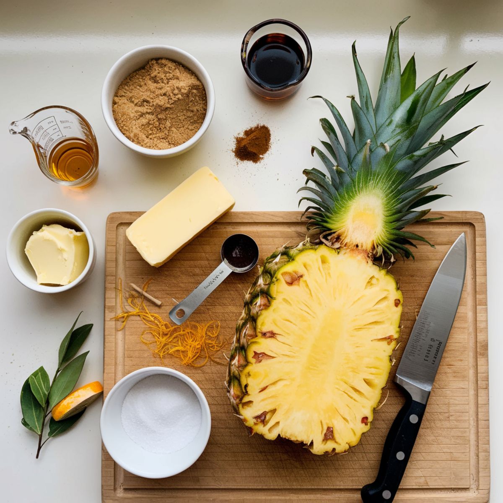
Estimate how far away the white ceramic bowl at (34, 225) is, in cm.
48.5
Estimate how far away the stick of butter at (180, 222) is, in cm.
49.4
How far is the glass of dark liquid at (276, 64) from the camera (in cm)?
52.4
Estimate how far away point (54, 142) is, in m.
0.513
